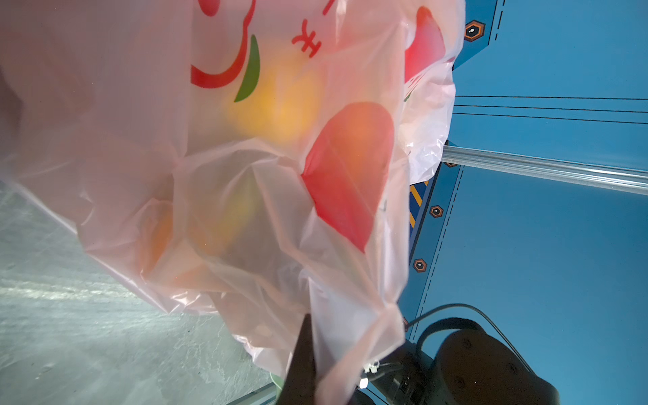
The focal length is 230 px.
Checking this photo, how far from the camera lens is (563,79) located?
0.467m

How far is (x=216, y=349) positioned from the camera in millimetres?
251

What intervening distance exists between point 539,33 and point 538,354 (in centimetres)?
72.7

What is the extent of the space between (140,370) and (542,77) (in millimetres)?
788

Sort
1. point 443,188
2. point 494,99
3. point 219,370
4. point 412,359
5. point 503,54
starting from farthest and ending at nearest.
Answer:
point 443,188 → point 494,99 → point 503,54 → point 219,370 → point 412,359

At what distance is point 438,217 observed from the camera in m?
0.852

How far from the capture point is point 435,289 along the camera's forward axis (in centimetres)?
77.3

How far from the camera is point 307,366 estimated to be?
64mm

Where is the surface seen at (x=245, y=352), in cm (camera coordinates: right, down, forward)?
(-9.3, 18.5, 29.3)

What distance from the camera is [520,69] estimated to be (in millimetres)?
490

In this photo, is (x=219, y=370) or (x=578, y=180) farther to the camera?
(x=578, y=180)

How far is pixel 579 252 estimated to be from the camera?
62.5 centimetres

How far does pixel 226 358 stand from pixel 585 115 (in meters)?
0.826

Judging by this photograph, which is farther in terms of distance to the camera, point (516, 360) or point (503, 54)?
point (503, 54)

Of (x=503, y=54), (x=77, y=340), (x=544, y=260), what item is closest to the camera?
(x=77, y=340)

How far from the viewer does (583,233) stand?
0.633 m

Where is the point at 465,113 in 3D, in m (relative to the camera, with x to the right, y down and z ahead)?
(0.426, -0.233, 0.653)

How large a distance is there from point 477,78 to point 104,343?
0.764 meters

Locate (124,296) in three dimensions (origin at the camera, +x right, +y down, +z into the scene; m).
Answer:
(-0.140, 0.066, 0.164)

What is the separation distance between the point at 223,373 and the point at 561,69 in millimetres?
767

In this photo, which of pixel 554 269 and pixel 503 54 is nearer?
pixel 503 54

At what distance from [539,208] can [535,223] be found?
47mm

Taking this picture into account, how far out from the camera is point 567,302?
0.611 m
